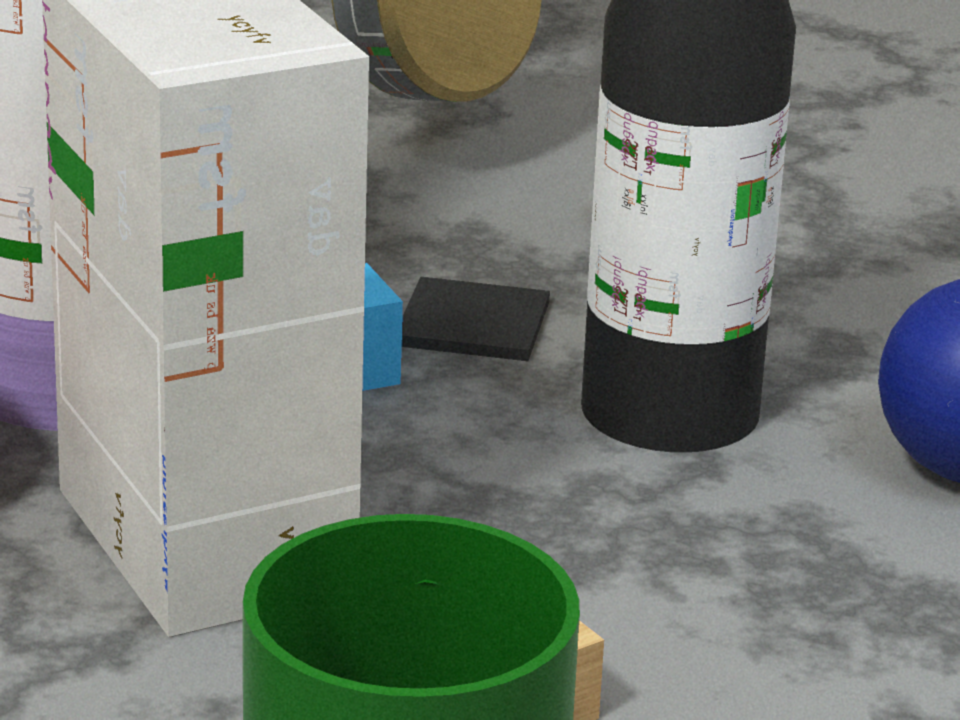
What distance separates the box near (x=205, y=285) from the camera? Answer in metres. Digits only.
0.772
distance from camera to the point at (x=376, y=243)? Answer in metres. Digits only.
1.059
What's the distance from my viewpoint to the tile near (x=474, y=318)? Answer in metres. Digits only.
0.997
